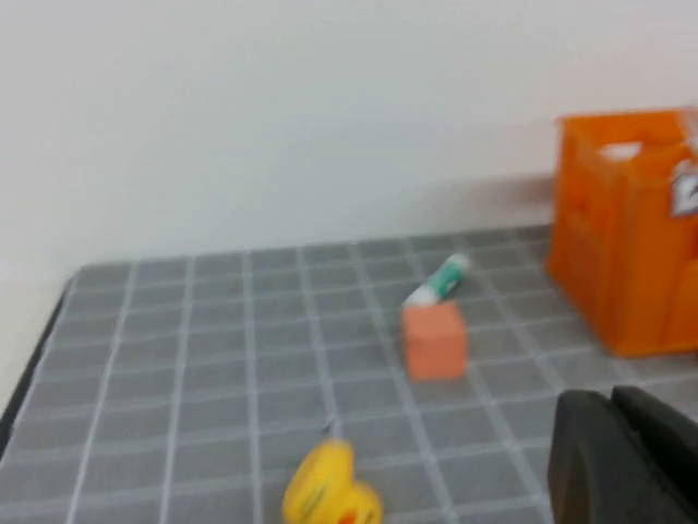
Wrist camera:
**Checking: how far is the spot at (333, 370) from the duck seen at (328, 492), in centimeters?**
~14.8 centimeters

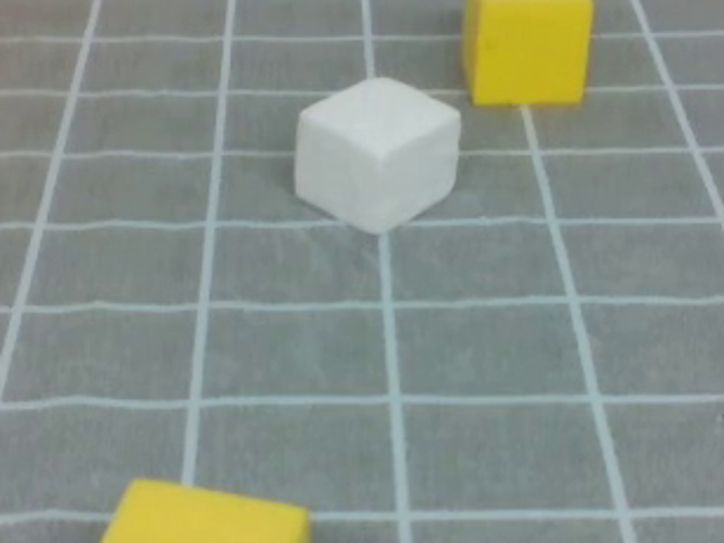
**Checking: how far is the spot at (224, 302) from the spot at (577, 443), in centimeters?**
~10.1 centimeters

